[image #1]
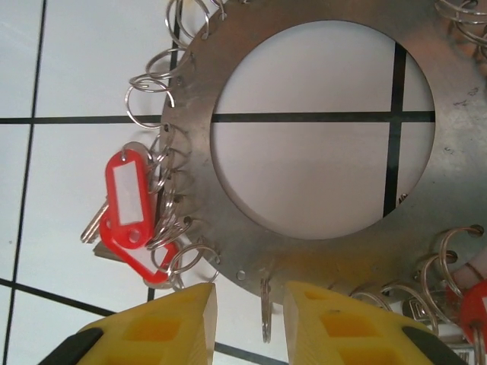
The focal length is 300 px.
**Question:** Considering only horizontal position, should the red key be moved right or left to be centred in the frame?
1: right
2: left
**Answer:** 1

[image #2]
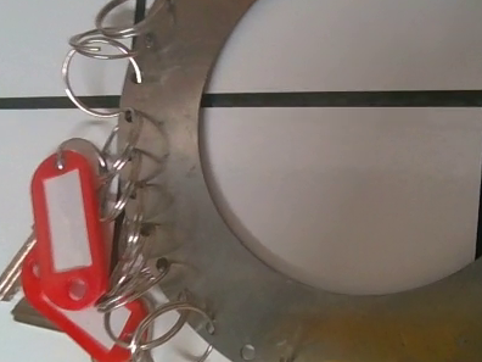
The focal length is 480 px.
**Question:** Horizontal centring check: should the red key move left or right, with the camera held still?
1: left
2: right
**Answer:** 2

